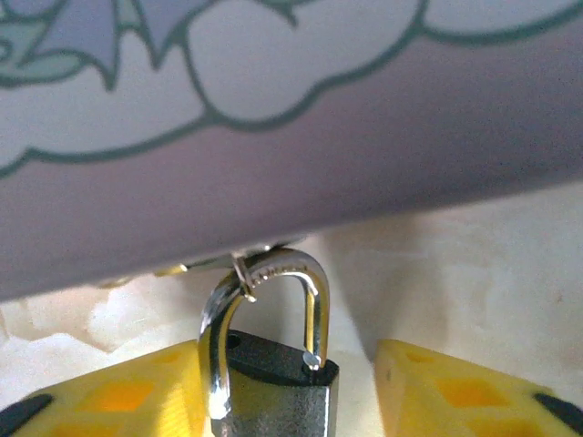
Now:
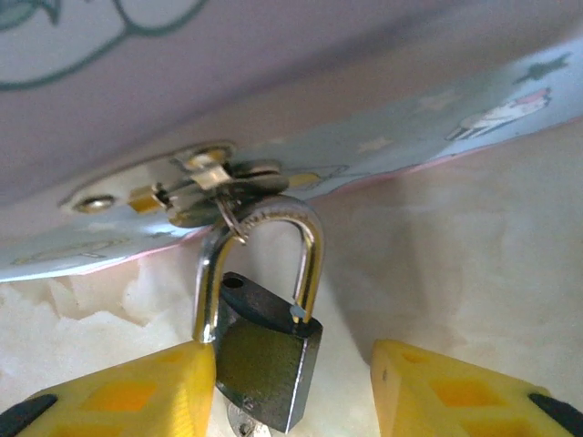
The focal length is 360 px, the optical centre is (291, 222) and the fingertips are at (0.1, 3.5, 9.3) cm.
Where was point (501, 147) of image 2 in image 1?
[492, 205]
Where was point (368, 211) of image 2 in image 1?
[362, 253]
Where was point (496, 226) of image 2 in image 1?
[482, 279]
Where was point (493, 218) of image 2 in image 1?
[479, 272]
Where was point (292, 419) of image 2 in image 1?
out of view
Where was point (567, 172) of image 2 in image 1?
[548, 238]
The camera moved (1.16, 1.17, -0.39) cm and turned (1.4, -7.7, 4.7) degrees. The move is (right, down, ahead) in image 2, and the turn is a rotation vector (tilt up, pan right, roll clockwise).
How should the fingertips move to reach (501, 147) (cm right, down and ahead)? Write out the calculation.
Same point in image 1: (492, 205)
Lens distortion: small
With the camera's turn undone = (492, 205) rotated by (-1.4, 7.7, -4.7) degrees = (559, 193)
Parallax in x = 559 - 501 = 58 px
Pixels from centre = 559 - 291 = 268 px
Depth = (focal length × move right - pixels from centre × move ahead) / parallax = (360 × 1.16 - 268 × (-0.39)) / 58 = (417.6 - (-104.52)) / 58 = 522.12 / 58 = 9.0 cm
Right of the camera = (x - centre x) × depth / focal length = (501 - 291) × 9.0 / 360 = 5.2 cm
Down from the camera = (y - centre y) × depth / focal length = (147 - 222) × 9.0 / 360 = -1.9 cm
Offset = (right, down, depth) - fingertips = (5.2, -1.9, 9.0) - (0.1, 3.5, 9.3) = (5.1, -5.4, -0.3) cm
Between the fingers? no
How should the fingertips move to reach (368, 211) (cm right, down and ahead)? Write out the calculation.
Same point in image 1: (362, 253)
Lens distortion: small
With the camera's turn undone = (362, 253) rotated by (-1.4, 7.7, -4.7) degrees = (417, 255)
Parallax in x = 417 - 368 = 49 px
Pixels from centre = 417 - 291 = 126 px
Depth = (focal length × move right - pixels from centre × move ahead) / parallax = (360 × 1.16 - 126 × (-0.39)) / 49 = (417.6 - (-49.14)) / 49 = 466.74 / 49 = 9.5 cm
Right of the camera = (x - centre x) × depth / focal length = (368 - 291) × 9.5 / 360 = 2.0 cm
Down from the camera = (y - centre y) × depth / focal length = (211 - 222) × 9.5 / 360 = -0.3 cm
Offset = (right, down, depth) - fingertips = (2.0, -0.3, 9.5) - (0.1, 3.5, 9.3) = (1.9, -3.8, 0.2) cm
Between the fingers? no
